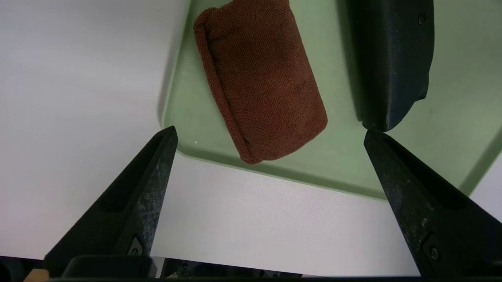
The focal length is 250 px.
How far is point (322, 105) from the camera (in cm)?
21.6
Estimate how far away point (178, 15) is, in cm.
20.8
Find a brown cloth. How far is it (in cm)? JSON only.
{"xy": [248, 39], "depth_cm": 16.1}
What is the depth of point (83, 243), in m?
0.07
